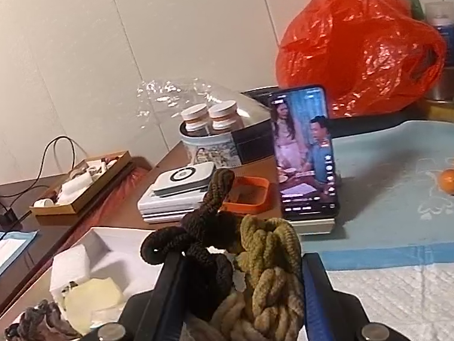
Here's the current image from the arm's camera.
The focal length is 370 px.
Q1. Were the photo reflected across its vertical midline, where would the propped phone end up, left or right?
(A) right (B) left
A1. (B) left

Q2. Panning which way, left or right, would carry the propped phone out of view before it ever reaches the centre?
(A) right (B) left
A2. (B) left

